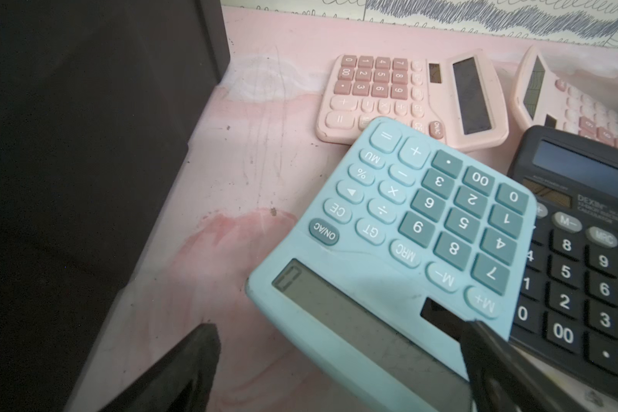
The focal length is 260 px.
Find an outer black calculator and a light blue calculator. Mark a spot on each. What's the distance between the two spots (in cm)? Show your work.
Outer black calculator: at (610, 315), depth ≈ 14.6 cm
Light blue calculator: at (400, 258), depth ≈ 13.7 cm
Gap in the image plane ≈ 12.6 cm
Depth gap = 14.6 - 13.7 = 0.9 cm
Distance = √(gap in the image plane² + depth gap²) = √(12.6² + 0.9²) = 12.6 cm
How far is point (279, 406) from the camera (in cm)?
12.1
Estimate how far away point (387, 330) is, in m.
0.118
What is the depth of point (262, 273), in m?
0.121
